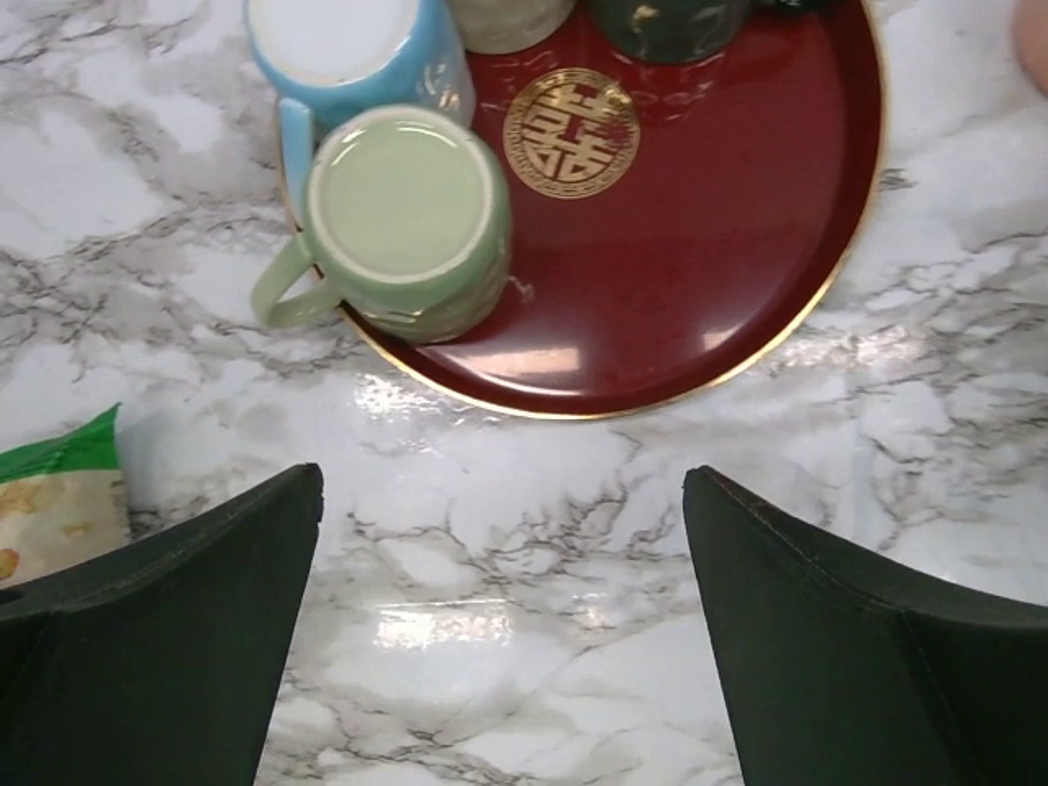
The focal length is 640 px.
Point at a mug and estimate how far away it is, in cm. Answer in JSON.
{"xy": [405, 216], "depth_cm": 24.7}
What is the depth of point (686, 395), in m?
0.306
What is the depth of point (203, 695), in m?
0.096
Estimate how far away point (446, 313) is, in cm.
27.8
